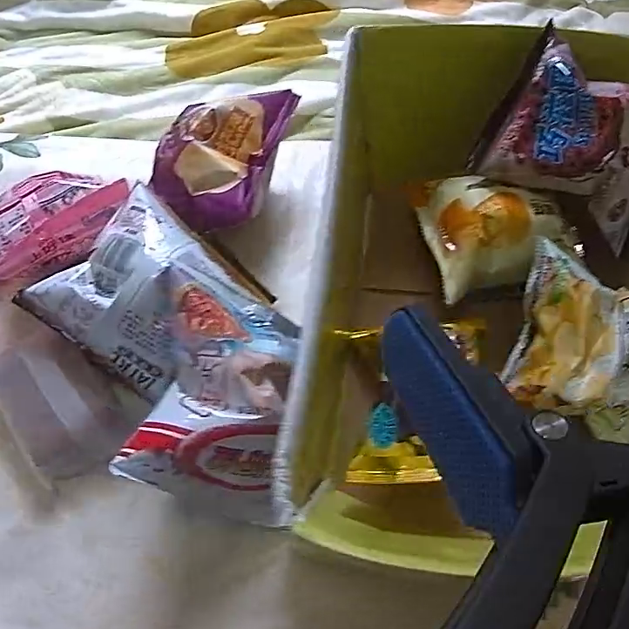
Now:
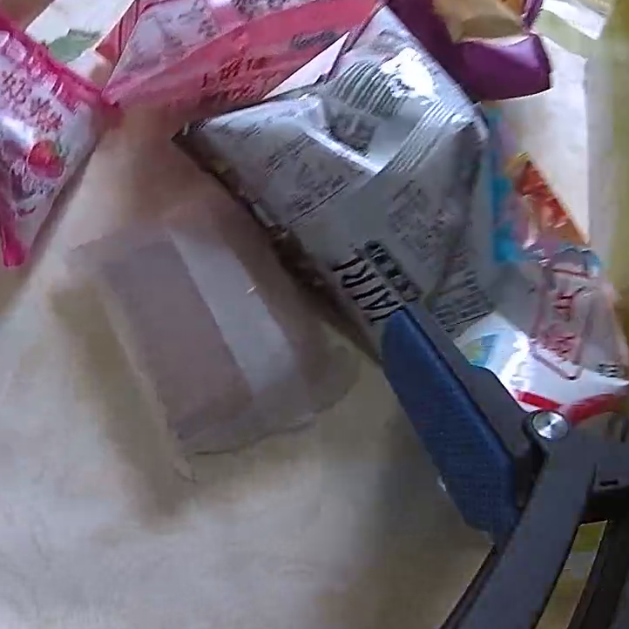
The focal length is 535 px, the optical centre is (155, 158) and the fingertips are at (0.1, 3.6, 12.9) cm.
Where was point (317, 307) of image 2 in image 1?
[115, 383]
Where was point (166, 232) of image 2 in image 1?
[19, 353]
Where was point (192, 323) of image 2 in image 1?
[37, 405]
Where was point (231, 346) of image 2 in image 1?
[59, 416]
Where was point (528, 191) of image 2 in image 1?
[183, 310]
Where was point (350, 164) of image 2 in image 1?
[96, 305]
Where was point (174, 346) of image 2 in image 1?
[29, 419]
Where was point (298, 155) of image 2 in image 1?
[70, 303]
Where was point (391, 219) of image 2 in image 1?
[125, 333]
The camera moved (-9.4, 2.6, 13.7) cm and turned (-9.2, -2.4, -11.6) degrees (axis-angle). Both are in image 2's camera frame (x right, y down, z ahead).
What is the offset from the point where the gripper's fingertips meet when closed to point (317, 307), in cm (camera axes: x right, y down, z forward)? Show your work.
Same point in image 1: (115, 383)
Lens distortion: too large to triangulate
Depth: about 18.3 cm
Right of the camera: about 5.9 cm
Down from the camera: about 5.4 cm
From the fingertips = (right, down, depth) - fingertips = (5.9, 5.4, 18.3) - (0.1, 3.6, 12.9) = (5.8, 1.8, 5.4) cm
Between the fingers? no
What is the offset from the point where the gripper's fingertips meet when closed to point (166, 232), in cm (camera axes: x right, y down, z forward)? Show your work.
Same point in image 1: (19, 353)
Lens distortion: too large to triangulate
Depth: about 19.8 cm
Right of the camera = (x - centre x) * depth / focal length = (166 - 155) * 19.8 / 535 = 0.4 cm
Down from the camera = (y - centre y) * depth / focal length = (232 - 158) * 19.8 / 535 = 2.7 cm
From the fingertips = (right, down, depth) - fingertips = (0.4, 2.7, 19.8) - (0.1, 3.6, 12.9) = (0.3, -0.9, 6.9) cm
Between the fingers? no
